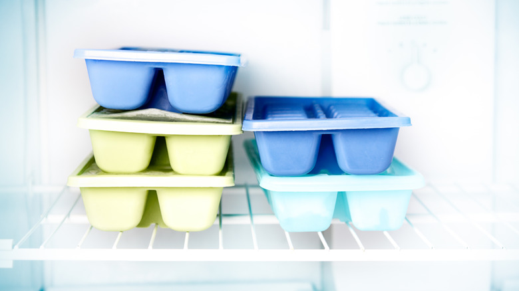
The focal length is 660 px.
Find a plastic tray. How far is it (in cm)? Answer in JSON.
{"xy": [337, 194], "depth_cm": 47.9}
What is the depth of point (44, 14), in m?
0.53
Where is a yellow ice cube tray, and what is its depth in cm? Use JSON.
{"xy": [151, 196], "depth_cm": 48.4}
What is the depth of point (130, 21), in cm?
53.7
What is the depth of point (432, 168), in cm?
56.4
